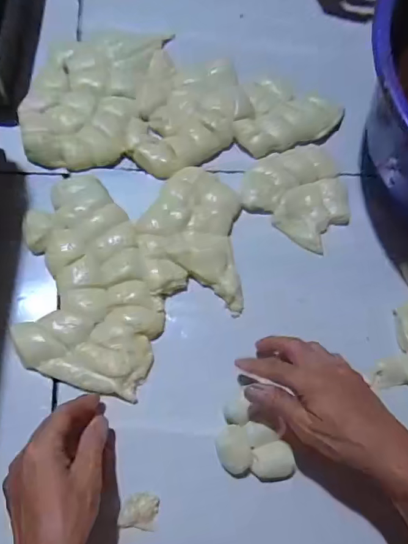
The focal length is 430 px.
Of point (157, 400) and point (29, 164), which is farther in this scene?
point (29, 164)

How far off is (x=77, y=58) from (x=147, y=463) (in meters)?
0.48

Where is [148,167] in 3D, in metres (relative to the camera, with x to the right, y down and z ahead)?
(-0.064, -0.118, 0.507)

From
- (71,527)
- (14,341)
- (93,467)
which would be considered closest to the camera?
(71,527)

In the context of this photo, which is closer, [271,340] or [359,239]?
[271,340]

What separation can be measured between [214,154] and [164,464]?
0.35 m

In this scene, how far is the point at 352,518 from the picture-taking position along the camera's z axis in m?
0.38

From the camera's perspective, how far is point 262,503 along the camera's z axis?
0.41 meters

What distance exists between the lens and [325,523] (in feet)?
1.27

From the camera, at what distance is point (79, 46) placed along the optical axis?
1.855ft

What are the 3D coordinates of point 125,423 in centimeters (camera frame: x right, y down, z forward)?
(-8.0, 15.4, 42.3)

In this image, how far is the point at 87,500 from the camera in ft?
1.02

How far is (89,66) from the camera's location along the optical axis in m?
0.55

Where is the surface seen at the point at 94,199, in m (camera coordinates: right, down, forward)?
(-0.121, -0.078, 0.485)

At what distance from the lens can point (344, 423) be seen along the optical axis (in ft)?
1.07

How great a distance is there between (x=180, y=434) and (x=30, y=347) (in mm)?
175

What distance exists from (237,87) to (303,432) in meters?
0.42

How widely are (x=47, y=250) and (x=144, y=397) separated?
0.18 m

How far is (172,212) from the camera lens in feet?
1.57

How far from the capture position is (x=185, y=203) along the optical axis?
1.592ft

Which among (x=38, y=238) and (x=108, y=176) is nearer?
(x=38, y=238)

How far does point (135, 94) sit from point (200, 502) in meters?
0.47

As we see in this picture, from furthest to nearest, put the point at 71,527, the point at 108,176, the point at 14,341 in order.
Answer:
1. the point at 108,176
2. the point at 14,341
3. the point at 71,527
